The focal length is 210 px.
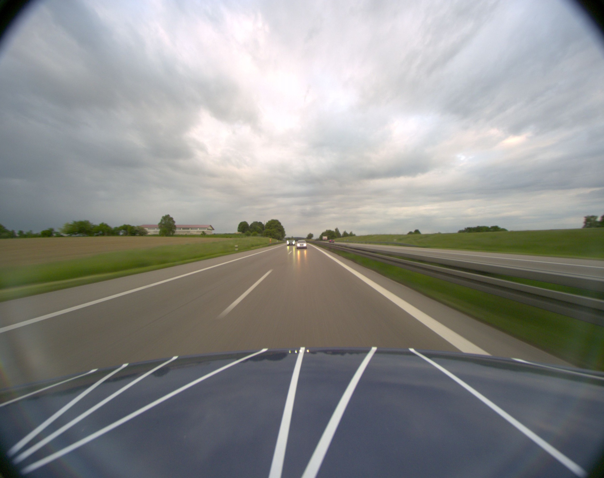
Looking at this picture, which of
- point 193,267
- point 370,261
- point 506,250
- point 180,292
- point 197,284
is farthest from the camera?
point 506,250

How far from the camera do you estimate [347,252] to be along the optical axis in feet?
59.8

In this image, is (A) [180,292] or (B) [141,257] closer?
(A) [180,292]

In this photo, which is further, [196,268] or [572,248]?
[572,248]

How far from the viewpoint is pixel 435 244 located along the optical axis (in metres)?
35.3

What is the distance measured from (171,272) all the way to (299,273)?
7.23 m

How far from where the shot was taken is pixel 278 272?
10.9 m

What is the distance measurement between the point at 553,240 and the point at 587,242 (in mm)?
3092

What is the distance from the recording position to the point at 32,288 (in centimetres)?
834

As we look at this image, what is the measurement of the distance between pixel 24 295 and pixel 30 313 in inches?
103

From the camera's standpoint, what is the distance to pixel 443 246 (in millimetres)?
31764

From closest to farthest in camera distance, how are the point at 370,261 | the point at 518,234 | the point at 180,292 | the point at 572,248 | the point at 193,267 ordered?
the point at 180,292, the point at 370,261, the point at 193,267, the point at 572,248, the point at 518,234

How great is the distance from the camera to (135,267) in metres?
13.7

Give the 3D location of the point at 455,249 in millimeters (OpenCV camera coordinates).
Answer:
(19180, 976, 26762)

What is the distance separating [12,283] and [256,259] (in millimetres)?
12185

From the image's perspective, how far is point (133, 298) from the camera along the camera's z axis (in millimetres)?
6557

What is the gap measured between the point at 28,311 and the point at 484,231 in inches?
1871

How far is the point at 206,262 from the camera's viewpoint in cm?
1650

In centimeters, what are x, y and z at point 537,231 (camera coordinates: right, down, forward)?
(3045, -126, 2759)

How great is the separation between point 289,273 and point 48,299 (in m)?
8.15

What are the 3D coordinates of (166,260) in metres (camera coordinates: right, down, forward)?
(-10.71, 1.50, 16.61)

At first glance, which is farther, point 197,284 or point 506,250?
point 506,250

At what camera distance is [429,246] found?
31964 millimetres
